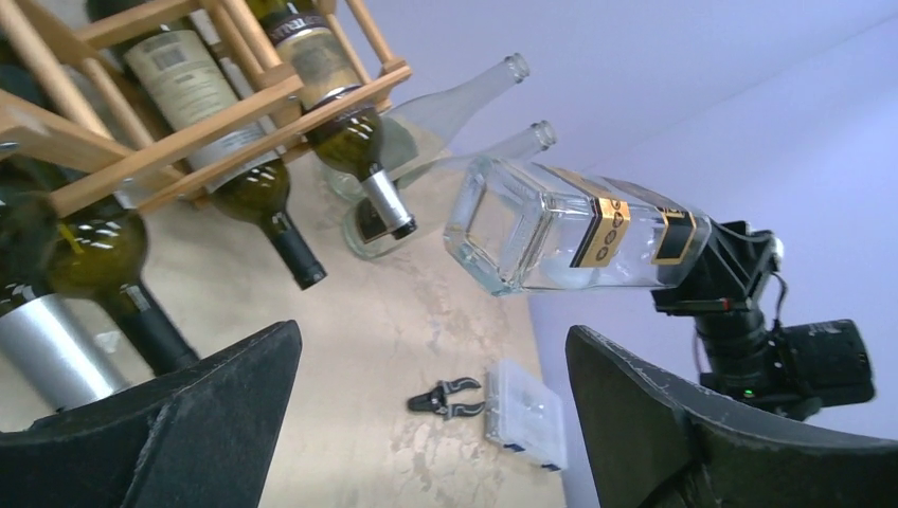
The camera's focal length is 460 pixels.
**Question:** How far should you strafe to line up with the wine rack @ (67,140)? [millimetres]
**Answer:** left: 161 mm

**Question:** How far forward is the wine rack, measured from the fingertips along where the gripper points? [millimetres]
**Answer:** 88 mm

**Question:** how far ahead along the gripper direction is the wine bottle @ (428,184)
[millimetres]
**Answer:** 358 mm

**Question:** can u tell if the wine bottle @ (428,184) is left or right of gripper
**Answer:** left

